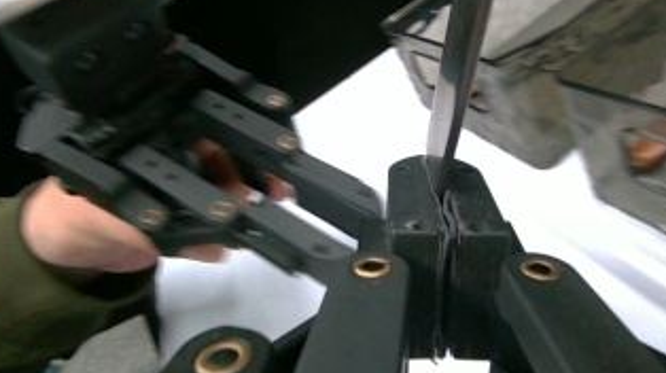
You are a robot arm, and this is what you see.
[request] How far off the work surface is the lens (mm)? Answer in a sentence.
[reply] The camera is 191 mm above the work surface.
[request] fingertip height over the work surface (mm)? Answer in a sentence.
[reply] To bring its tips level with the work surface, the hand must descend 122 mm.
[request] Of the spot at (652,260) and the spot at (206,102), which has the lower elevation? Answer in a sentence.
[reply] Of the spot at (652,260) and the spot at (206,102), the spot at (652,260) is lower.
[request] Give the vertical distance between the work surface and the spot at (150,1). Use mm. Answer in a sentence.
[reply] Relative to the work surface, the height of the spot at (150,1) is 181 mm.
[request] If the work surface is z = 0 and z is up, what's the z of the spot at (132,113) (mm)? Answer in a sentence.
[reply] The spot at (132,113) is 155 mm above the work surface.
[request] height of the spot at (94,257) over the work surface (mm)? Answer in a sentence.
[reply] Relative to the work surface, the height of the spot at (94,257) is 103 mm.
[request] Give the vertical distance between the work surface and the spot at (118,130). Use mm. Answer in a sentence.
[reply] Relative to the work surface, the height of the spot at (118,130) is 154 mm.
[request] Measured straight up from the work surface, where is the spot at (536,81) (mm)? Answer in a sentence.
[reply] The spot at (536,81) is 54 mm above the work surface.
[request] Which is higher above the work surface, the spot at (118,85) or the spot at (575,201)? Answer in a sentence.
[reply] The one that's higher is the spot at (118,85).
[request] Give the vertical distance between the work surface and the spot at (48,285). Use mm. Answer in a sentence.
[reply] Measured up from the work surface, the spot at (48,285) is at 101 mm.
